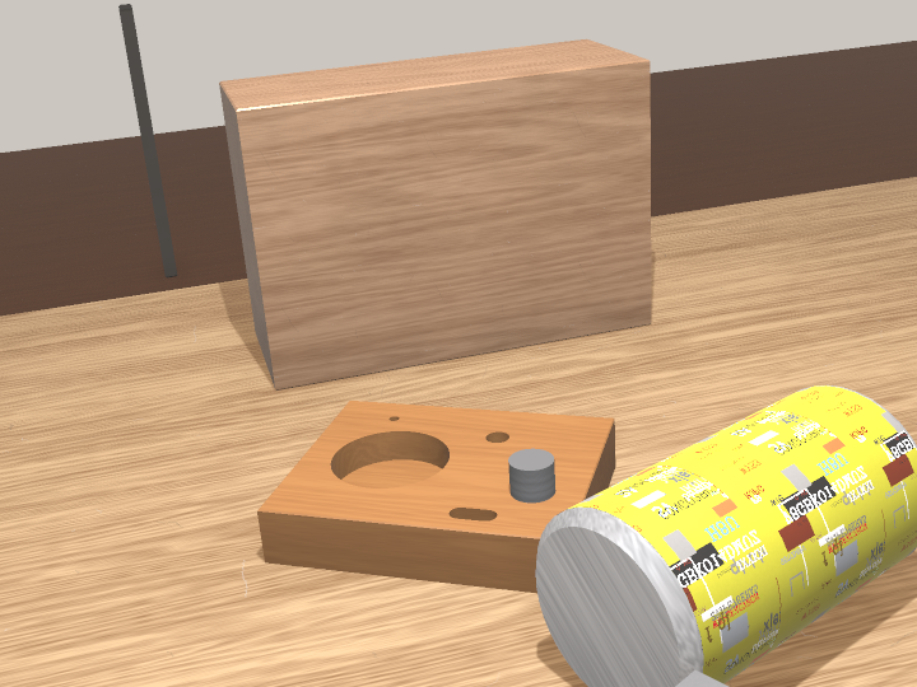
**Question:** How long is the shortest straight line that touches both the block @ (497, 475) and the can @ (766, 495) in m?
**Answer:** 0.017

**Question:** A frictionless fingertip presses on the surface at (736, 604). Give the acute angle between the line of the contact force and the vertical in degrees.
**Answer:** 70

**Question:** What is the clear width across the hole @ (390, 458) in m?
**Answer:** 0.047

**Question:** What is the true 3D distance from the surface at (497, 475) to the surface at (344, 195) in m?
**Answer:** 0.179

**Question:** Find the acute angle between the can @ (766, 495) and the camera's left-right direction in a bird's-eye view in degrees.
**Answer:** 39

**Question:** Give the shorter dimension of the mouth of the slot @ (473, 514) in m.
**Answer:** 0.008

